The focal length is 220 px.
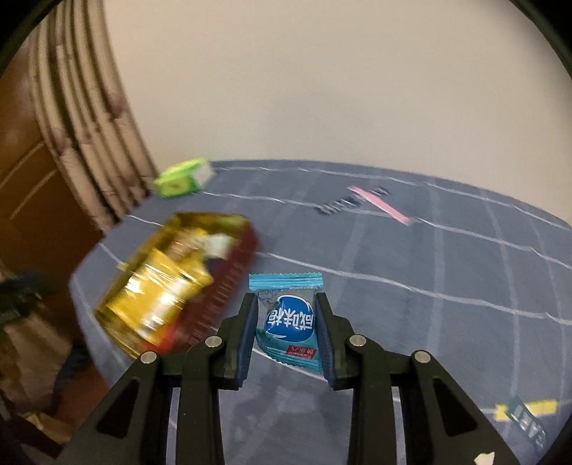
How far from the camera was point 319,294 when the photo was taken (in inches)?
4.37

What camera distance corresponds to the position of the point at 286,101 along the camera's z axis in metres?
0.435

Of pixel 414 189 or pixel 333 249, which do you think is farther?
pixel 414 189

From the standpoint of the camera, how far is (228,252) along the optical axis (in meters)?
0.258

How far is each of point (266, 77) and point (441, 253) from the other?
50.5 centimetres

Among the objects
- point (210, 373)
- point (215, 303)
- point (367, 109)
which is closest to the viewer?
point (210, 373)

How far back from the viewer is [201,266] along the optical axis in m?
0.267

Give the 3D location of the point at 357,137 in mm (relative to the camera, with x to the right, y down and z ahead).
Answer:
(158, -230, 419)

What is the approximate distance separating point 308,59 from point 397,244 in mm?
405

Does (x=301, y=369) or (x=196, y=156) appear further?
(x=196, y=156)

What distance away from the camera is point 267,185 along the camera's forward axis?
46.1 centimetres

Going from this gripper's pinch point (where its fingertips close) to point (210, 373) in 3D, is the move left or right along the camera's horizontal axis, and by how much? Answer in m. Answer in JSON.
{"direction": "left", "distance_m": 0.026}

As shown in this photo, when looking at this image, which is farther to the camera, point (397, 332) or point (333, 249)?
point (333, 249)

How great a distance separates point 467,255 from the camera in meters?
0.229

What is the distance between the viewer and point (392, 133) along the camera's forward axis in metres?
0.375

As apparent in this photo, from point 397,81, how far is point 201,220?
0.449m

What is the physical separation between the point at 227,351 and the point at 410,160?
18.86 inches

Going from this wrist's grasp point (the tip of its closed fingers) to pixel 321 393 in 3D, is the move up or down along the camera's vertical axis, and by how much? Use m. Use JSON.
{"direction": "down", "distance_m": 0.100}

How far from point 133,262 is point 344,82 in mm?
513

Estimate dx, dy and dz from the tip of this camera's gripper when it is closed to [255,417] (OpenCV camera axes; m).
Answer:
(-0.029, 0.124, 0.027)

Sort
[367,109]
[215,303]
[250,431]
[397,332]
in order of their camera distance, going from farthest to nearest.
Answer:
1. [367,109]
2. [215,303]
3. [397,332]
4. [250,431]

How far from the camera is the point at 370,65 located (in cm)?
29.6

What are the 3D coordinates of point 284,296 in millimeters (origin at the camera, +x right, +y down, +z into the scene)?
(0, 28, 114)

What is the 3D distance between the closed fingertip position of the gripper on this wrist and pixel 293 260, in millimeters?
166

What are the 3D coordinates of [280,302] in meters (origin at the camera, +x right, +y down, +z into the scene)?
(-0.002, 0.030, 0.111)

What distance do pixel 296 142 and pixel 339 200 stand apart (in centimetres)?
22.7

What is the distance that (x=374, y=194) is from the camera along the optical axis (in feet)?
1.202
